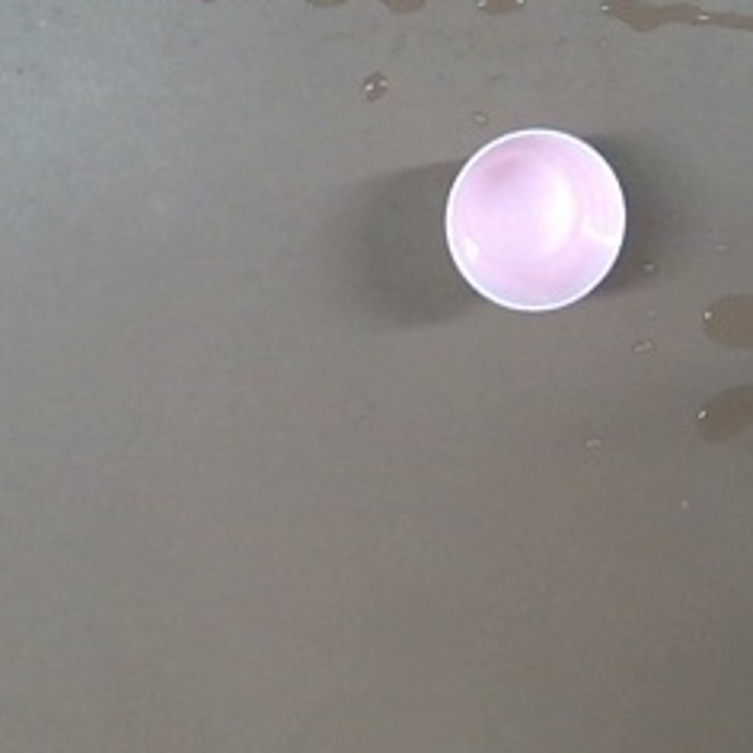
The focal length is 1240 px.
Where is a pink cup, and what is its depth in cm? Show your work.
Pixel: (537, 208)
Edges: (536, 129), (536, 311)
Span in pixels = 311 - 129 = 182 px
Actual span ≈ 8.8 cm
Distance = focal length × actual span / span in pixels = 1240 × 8.8 / 182 = 60.0 cm
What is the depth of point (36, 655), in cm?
65.8
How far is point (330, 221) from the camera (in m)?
0.611
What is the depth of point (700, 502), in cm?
63.7
